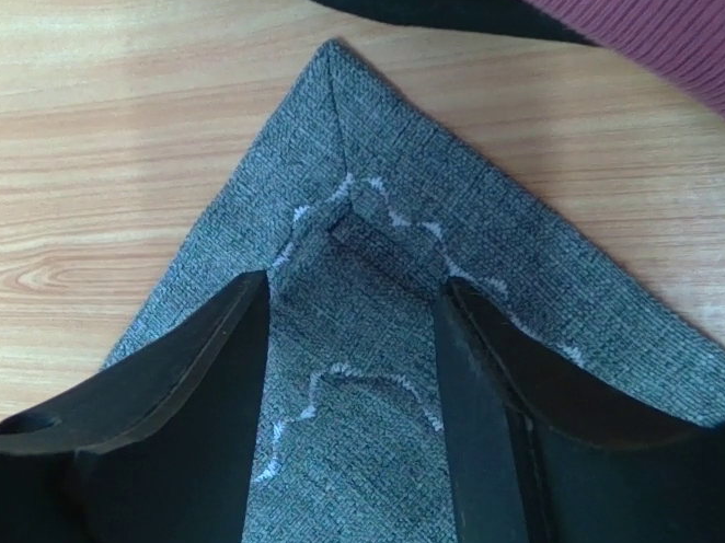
Input: Along the line the hand is pointing, how far ahead of the fingertips does the cloth located at column 363, row 206 lie?
Output: 18 mm.
Input: Which way is the cloth located at column 363, row 206 from the fingertips, left or right, and how far?
Output: Right by 3 mm.
